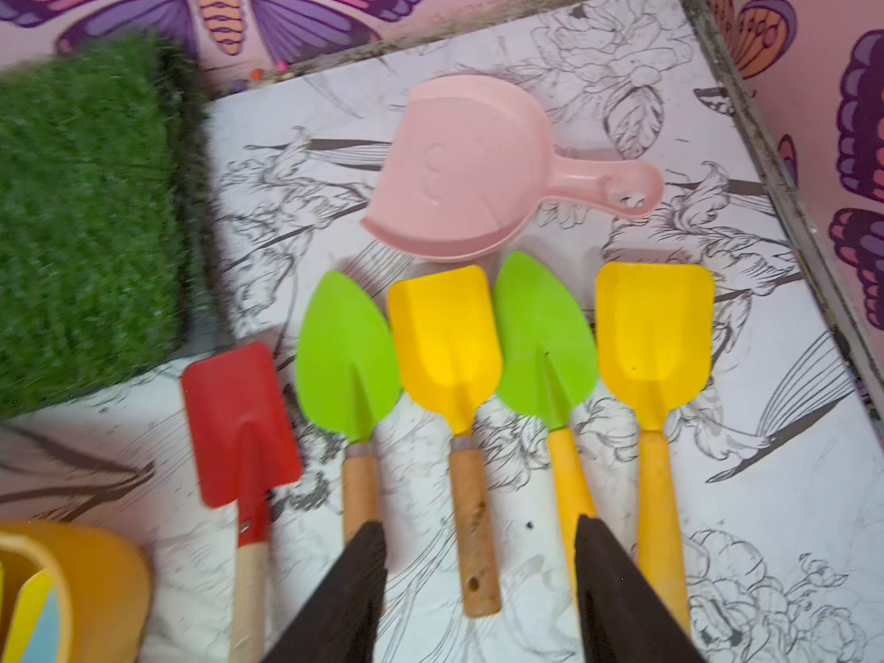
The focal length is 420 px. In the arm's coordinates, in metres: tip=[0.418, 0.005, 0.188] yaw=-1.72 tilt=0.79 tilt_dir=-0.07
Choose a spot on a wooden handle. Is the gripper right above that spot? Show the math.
Wooden handle: at (473, 522)
Spot straight below the gripper: (506, 490)
Gap right in the picture: about -0.018 m
Gap up in the picture: about -0.014 m
Picture right, in the arm's axes = (cos(yaw), sin(yaw)) = (cos(-1.72), sin(-1.72)) = (-0.149, -0.989)
Picture up, in the arm's axes = (-sin(yaw), cos(yaw)) = (0.989, -0.149)
Move = gap right * picture right + gap up * picture up = -0.018 * (-0.149, -0.989) + (-0.014) * (0.989, -0.149) = (-0.011, 0.020) m
Target = tip + move = (0.418, 0.005) + (-0.011, 0.020) = (0.407, 0.025) m
Distance to move = sqrt((-0.011)^2 + 0.020^2) = 0.023 m
Lined up (within 0.02 m)? 0.023 >= 0.02, so no
